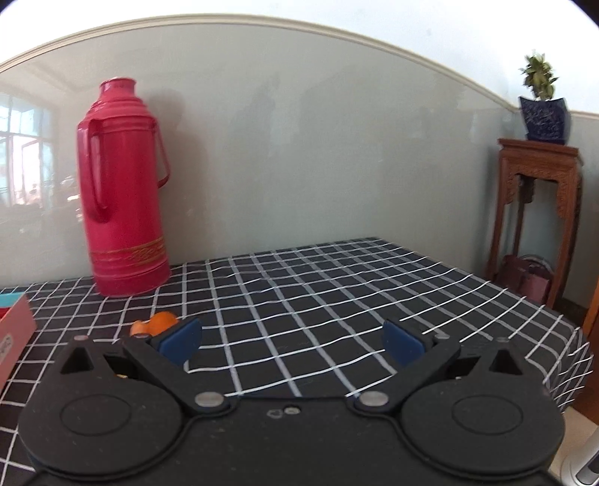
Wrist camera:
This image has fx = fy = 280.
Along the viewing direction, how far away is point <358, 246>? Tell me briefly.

60.9 cm or so.

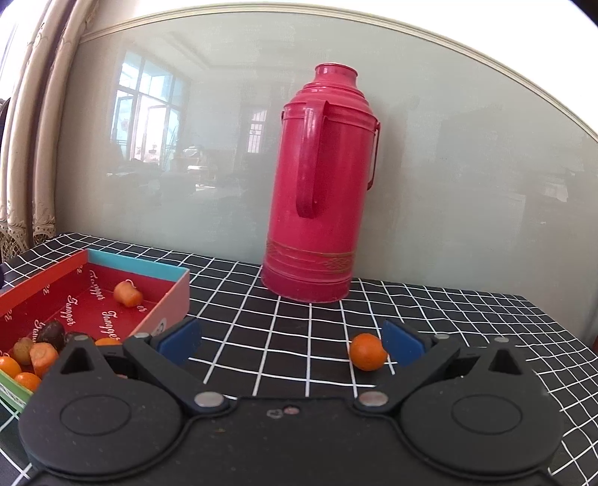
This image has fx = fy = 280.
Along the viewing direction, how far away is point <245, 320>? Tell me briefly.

32.7 cm or so.

